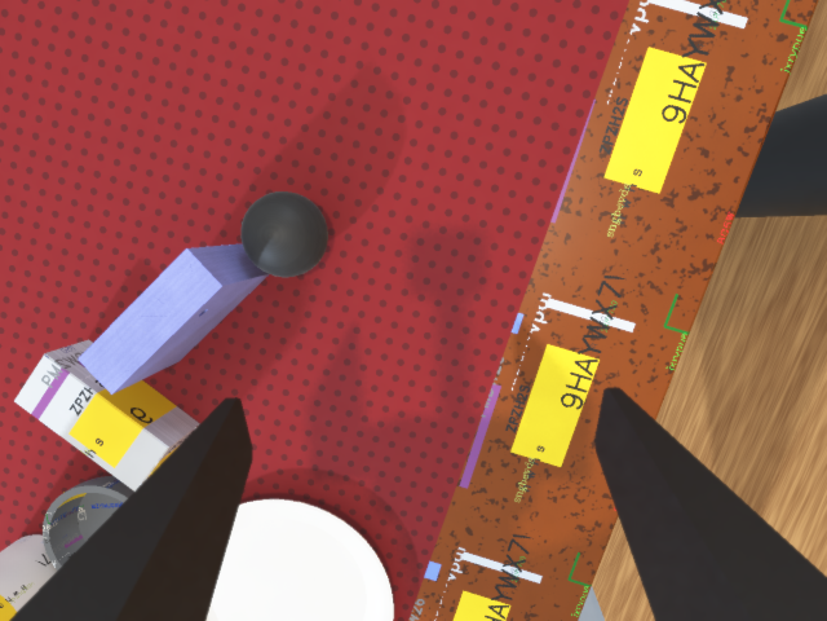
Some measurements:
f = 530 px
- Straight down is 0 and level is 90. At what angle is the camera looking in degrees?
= 10
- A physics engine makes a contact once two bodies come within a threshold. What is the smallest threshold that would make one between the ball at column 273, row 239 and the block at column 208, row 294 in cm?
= 0.6
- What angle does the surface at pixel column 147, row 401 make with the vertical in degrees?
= 0
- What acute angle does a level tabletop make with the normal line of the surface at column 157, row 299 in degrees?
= 90
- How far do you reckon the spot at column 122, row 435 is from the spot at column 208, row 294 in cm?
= 10.5
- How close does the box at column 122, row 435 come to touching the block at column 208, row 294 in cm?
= 2.3
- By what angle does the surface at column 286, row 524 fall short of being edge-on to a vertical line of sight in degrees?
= 88
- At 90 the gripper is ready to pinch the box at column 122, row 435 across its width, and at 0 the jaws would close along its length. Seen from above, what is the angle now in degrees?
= 39
